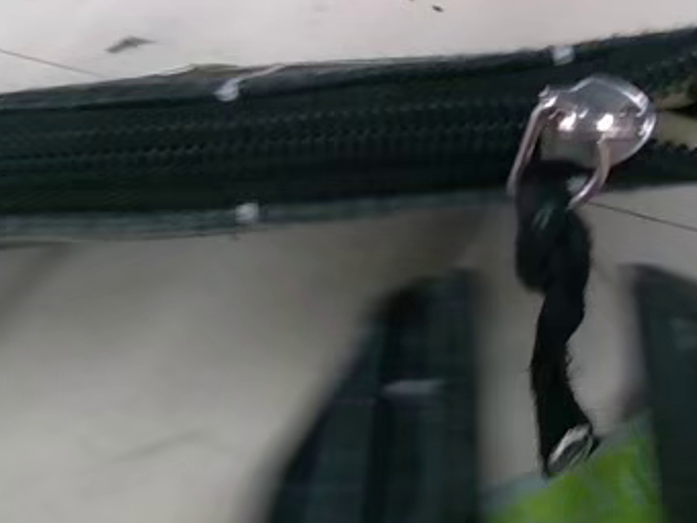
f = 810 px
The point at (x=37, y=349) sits 0.197 meters from the camera.
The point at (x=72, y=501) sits 0.172 meters from the camera.
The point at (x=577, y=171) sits 0.078 meters from the camera.
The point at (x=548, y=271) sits 0.084 meters from the camera.
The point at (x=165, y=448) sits 0.173 meters from the camera.
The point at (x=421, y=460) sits 0.070 meters from the camera.
